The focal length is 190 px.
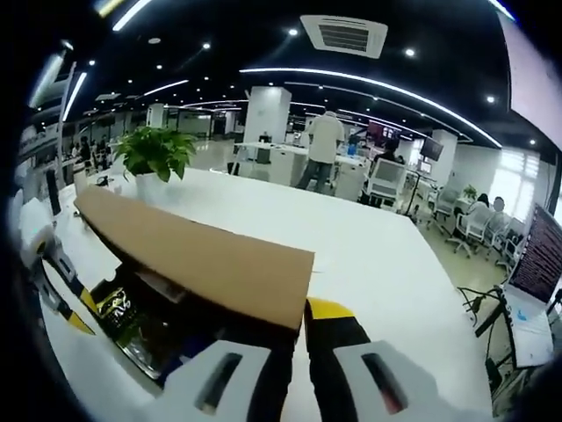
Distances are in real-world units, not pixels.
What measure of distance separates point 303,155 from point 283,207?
254.3 cm

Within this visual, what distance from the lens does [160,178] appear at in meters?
0.537

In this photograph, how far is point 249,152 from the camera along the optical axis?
195.94 inches

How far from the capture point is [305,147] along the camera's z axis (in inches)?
207.87

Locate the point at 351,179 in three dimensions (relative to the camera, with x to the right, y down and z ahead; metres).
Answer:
(0.936, -0.572, 2.940)

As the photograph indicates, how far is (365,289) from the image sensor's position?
15.14 inches

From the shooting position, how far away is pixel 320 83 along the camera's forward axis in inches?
160.47

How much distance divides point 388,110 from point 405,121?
94.8 cm

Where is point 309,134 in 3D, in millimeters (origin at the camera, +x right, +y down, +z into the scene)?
(209, -1157, 2527)

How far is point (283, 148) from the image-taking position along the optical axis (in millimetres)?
3226

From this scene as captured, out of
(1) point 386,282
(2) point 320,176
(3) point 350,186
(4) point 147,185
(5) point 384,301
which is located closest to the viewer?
(5) point 384,301

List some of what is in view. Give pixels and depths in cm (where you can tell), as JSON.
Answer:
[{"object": "laptop", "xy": [535, 281]}, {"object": "potted plant", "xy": [154, 154], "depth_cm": 49.4}, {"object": "lid", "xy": [194, 260]}, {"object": "person", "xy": [320, 149], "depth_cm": 251.8}, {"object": "pouch", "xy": [118, 308]}]

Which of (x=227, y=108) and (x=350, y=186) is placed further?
(x=227, y=108)

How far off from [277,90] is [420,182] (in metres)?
4.620

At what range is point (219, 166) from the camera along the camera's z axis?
4.066m

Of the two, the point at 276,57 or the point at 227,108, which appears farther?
the point at 227,108

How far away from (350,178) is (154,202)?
2829 millimetres

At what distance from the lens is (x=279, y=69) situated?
3142 mm
